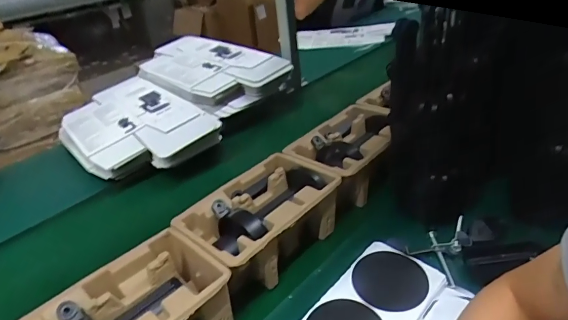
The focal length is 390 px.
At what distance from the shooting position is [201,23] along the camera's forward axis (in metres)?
2.652

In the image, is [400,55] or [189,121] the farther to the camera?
[189,121]

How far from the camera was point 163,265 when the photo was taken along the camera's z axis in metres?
0.487

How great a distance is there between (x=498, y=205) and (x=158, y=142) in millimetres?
649

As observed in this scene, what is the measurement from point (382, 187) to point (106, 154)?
586mm

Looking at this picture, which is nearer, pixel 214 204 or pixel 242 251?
pixel 242 251

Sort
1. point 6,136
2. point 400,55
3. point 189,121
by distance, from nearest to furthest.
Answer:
point 400,55 < point 189,121 < point 6,136

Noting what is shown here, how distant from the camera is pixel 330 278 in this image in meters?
0.567

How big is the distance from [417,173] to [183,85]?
2.186 feet

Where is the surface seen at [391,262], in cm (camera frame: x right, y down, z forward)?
(14.6, 13.9, 52.4)

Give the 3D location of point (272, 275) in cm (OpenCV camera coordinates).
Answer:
(-1.6, 16.2, 54.1)

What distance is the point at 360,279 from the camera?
20.02 inches

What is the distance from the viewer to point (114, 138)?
2.872 ft

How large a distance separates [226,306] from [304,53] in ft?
4.159

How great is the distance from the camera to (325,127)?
718 millimetres

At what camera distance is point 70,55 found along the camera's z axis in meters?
1.713

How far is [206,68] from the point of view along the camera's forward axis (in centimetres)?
111.6

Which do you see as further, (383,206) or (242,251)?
(383,206)

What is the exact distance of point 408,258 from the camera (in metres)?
0.521

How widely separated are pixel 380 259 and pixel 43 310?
415mm

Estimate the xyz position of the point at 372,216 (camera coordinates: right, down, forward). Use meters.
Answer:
(0.151, 0.097, 0.654)

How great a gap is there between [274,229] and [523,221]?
36.2 centimetres

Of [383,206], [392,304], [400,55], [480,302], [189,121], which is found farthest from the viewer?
[189,121]
